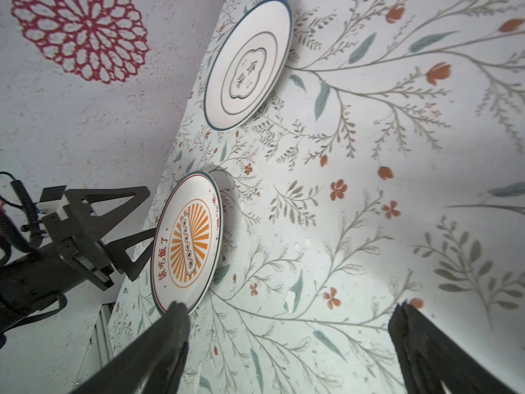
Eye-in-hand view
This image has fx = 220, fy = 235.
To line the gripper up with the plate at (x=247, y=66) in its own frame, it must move 9.8 centimetres up.
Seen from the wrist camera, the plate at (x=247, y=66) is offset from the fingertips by 6.9 centimetres left.
